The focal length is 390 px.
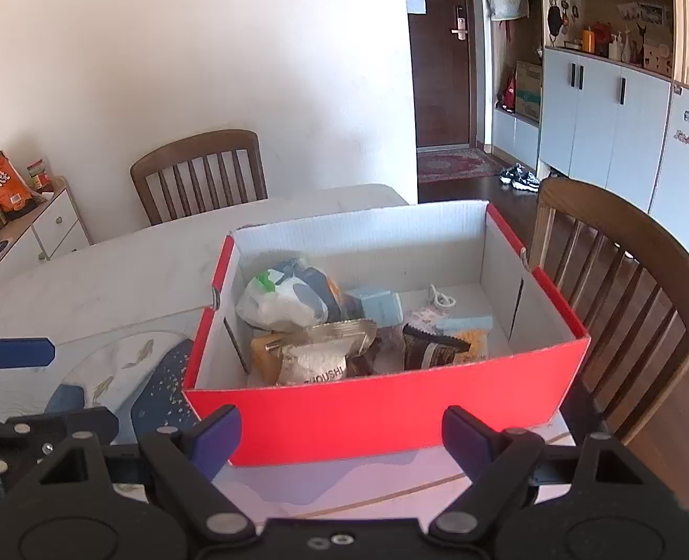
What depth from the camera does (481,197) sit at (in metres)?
2.34

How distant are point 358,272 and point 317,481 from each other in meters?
0.23

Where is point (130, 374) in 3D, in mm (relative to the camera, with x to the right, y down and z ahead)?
(-249, 104, 396)

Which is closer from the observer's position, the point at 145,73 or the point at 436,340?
the point at 436,340

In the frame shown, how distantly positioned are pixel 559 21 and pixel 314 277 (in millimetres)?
2557

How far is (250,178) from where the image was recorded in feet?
4.20

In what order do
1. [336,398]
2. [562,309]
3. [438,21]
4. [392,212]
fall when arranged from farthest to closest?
[438,21] > [392,212] > [562,309] > [336,398]

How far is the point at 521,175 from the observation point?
236.5 cm

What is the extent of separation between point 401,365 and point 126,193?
128.3 cm

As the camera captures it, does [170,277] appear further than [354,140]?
No

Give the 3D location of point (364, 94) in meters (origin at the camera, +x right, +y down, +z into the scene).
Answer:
(0.069, -0.642, 1.245)

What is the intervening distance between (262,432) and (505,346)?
0.25 metres

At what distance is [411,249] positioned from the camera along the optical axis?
0.42 meters

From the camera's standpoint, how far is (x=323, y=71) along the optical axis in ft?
3.85

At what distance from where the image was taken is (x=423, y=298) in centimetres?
44.3

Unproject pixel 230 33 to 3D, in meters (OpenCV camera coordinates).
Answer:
(-0.357, -0.797, 1.031)

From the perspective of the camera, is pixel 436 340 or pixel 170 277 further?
pixel 170 277

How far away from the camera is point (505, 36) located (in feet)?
7.72

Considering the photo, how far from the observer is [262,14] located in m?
1.02

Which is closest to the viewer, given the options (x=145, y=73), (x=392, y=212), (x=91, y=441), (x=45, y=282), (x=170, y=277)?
(x=91, y=441)

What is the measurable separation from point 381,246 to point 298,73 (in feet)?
3.29

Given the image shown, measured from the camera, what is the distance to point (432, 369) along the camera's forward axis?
224 millimetres

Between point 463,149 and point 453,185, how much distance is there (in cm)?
75.7
